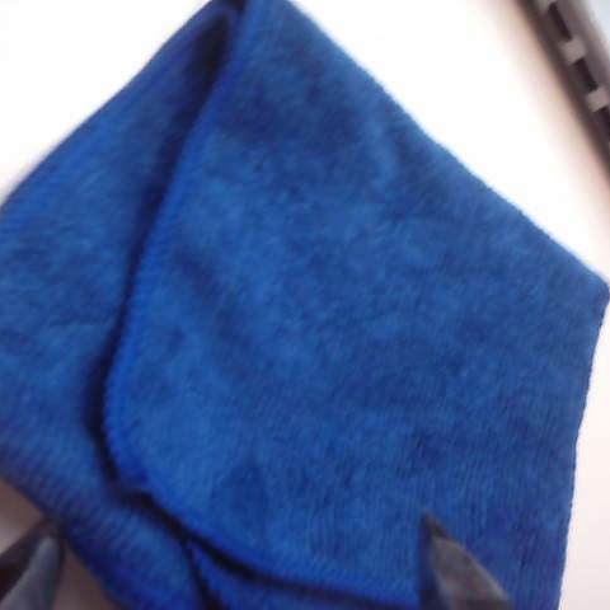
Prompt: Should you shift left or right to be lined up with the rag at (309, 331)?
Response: Going by the photo, right.

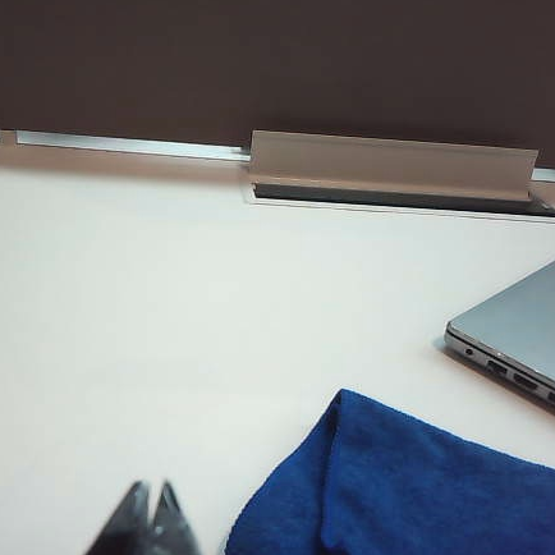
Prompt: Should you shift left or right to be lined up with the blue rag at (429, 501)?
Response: Going by the photo, right.

